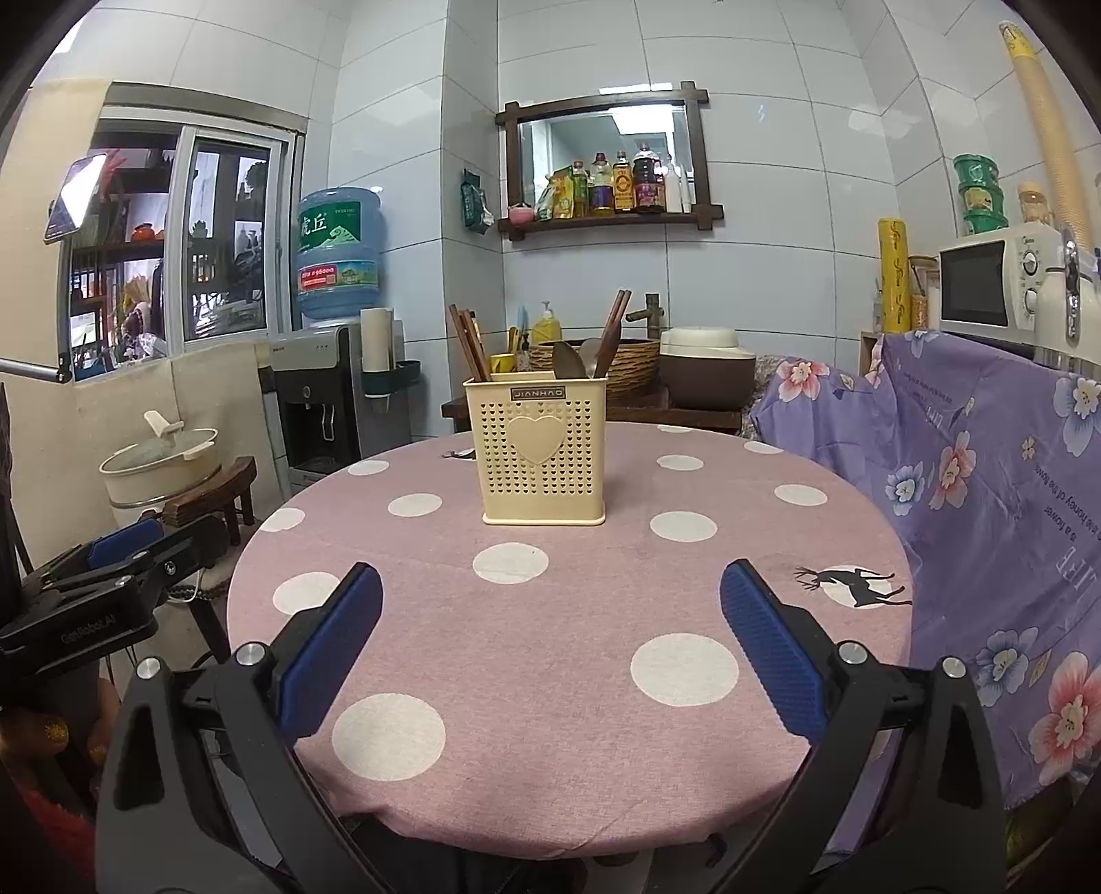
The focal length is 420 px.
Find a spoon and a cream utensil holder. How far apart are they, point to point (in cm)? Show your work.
Spoon: pixel (568, 364), depth: about 44.1 cm
Cream utensil holder: pixel (537, 426), depth: about 41.3 cm
Offset in the image plane: about 7.4 cm
Depth offset = 44.1 - 41.3 = 2.8 cm
Total distance = sqrt(offset in the image plane^2 + depth offset^2) = sqrt(7.4^2 + 2.8^2) = 7.9 cm
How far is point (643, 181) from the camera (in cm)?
112.2
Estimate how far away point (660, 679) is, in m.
0.23
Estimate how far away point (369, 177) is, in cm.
108.9
